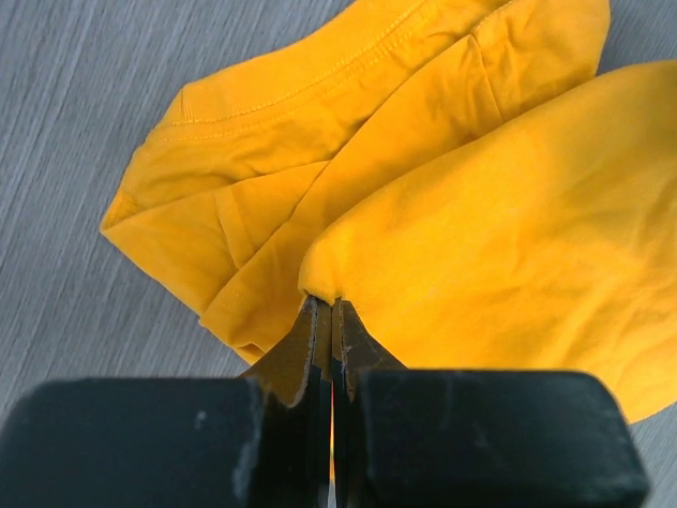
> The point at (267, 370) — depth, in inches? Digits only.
3.3
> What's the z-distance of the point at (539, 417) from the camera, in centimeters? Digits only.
3.2
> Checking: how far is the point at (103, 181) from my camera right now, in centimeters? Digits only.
19.4
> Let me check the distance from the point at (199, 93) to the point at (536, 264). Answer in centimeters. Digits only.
18.3
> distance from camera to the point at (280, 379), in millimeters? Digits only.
77
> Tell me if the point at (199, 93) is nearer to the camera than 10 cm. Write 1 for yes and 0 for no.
0
